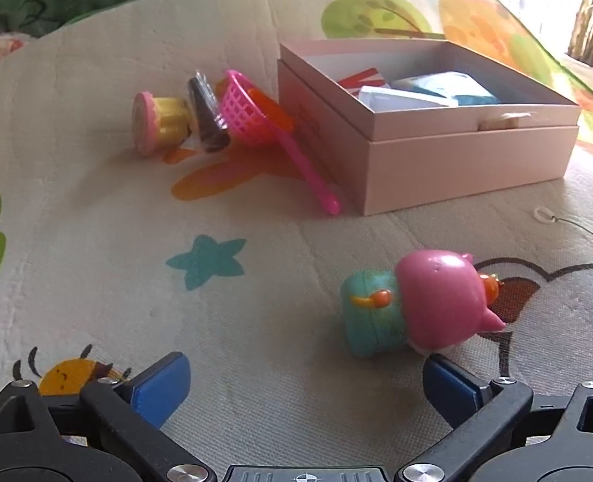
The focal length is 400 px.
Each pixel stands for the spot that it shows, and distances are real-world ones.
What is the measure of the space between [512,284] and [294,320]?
0.12 m

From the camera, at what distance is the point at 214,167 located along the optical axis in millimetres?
306

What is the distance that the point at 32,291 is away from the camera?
208 mm

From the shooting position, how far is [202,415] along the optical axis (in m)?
0.15

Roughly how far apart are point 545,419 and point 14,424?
127mm

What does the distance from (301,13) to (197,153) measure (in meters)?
0.23

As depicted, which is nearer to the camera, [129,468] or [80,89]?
[129,468]

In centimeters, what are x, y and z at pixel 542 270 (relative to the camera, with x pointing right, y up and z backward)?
(14.8, -1.6, -20.8)

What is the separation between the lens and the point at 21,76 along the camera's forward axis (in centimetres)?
33.5

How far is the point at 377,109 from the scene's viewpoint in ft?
0.97

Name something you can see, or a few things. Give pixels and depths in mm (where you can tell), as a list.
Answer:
- ring [544,215]
- colourful play mat [35,174]: 311 mm
- open pink box [470,148]: 238 mm
- pink toy strainer [261,120]: 285 mm
- dark cone [208,113]: 303 mm
- yellow cup toy [158,120]: 303 mm

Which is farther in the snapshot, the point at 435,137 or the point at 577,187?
the point at 577,187

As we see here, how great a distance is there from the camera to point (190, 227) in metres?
0.25

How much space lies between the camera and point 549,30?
5.630 ft

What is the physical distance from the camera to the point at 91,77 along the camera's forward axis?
0.35 meters

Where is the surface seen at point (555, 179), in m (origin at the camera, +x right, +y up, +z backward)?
(0.220, 0.055, -0.288)

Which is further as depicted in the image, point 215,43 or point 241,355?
point 215,43

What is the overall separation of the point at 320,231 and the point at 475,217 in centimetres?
10.6
